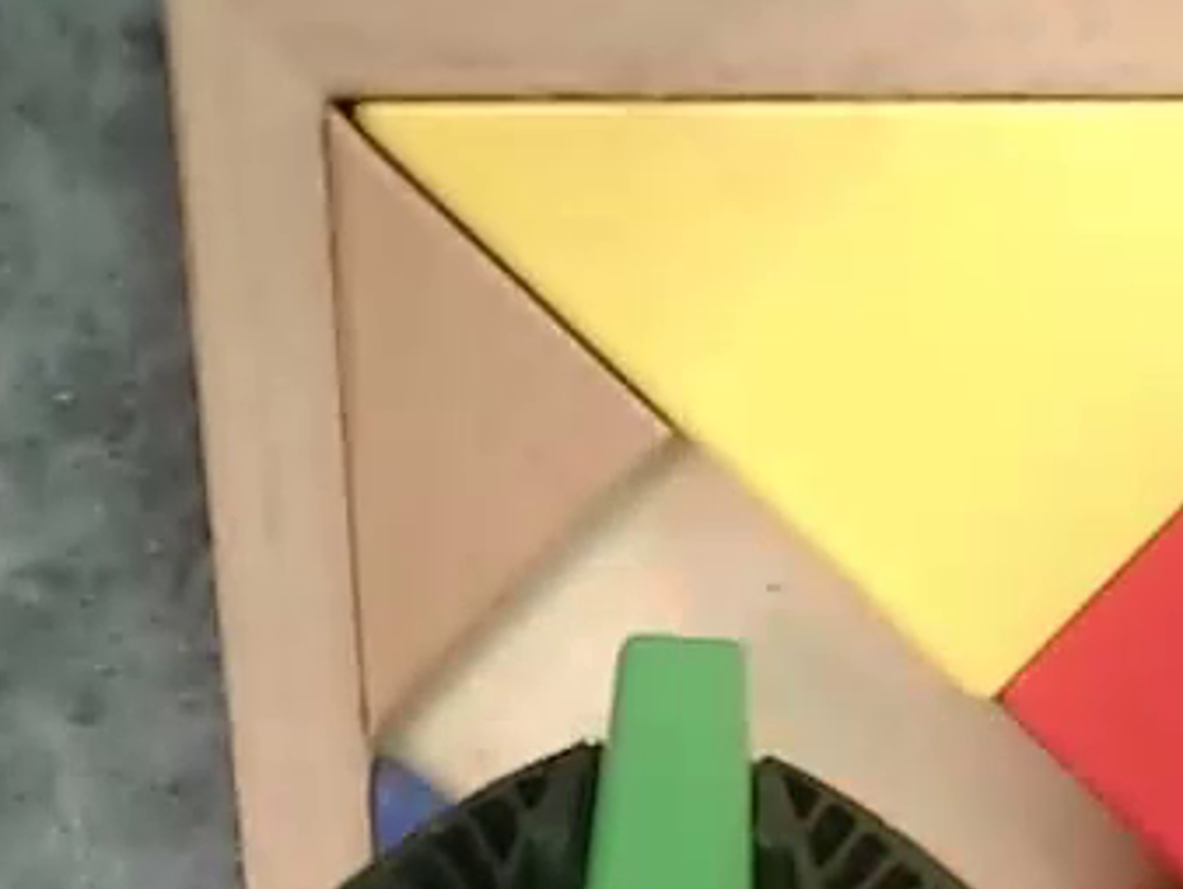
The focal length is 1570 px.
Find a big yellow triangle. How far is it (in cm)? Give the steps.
Position in the image: (974, 334)
Edges: (959, 103), (959, 677)
Apparent size = 677 - 103 = 574 px
True size: about 4.6 cm
Depth = focal length * true size / apparent size = 1570 * 4.6 / 574 = 12.6 cm
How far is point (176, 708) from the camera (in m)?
0.13
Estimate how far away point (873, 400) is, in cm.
12.5
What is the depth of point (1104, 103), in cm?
12.3
